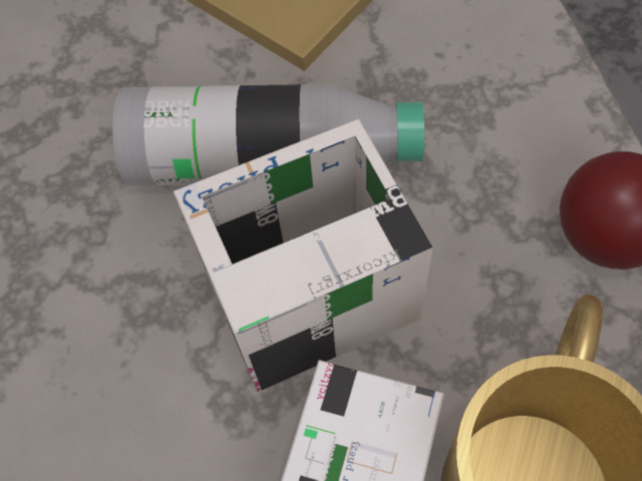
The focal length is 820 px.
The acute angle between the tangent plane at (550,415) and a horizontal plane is 89 degrees.
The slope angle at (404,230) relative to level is 0 degrees.
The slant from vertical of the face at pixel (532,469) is 90 degrees.
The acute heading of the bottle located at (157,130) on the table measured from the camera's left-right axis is 0 degrees.
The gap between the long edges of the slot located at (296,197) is 3 centimeters.
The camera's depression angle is 63 degrees.
